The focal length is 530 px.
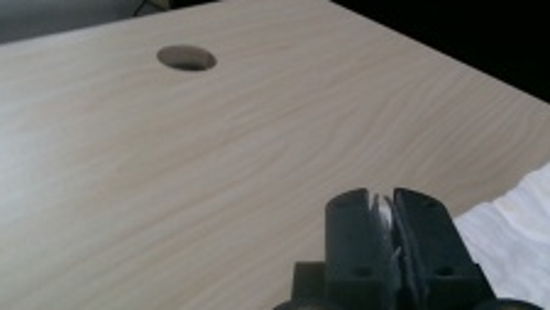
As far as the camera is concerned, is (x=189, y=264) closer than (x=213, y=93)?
Yes

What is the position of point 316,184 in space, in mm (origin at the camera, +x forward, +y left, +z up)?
(350, -28, -20)

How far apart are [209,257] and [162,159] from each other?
0.294 ft

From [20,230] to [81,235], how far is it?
0.029 metres

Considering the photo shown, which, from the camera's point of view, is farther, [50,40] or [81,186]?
[50,40]

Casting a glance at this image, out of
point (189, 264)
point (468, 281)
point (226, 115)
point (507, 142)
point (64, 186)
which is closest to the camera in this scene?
point (468, 281)

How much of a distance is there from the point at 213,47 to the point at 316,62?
0.095 metres

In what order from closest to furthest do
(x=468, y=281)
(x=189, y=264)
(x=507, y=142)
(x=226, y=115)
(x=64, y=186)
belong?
(x=468, y=281) → (x=189, y=264) → (x=64, y=186) → (x=226, y=115) → (x=507, y=142)

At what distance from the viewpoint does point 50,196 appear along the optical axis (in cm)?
30.5

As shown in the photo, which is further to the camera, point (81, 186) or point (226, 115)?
point (226, 115)

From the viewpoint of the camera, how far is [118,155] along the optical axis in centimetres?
34.4

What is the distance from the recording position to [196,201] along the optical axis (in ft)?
1.049

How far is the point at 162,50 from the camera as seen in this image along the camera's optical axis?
1.545 ft

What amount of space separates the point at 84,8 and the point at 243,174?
1696 millimetres

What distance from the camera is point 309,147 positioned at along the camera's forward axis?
1.264ft

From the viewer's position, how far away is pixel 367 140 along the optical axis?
40.6 cm

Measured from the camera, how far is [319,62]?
19.85 inches

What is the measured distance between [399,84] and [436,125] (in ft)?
0.228

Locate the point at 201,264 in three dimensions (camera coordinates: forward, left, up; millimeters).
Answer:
(279, 38, -58)

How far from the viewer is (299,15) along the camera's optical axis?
0.588 m

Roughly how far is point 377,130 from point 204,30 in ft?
0.656

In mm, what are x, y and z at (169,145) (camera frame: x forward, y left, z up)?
(361, 68, 6)

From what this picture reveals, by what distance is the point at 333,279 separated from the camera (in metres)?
0.078
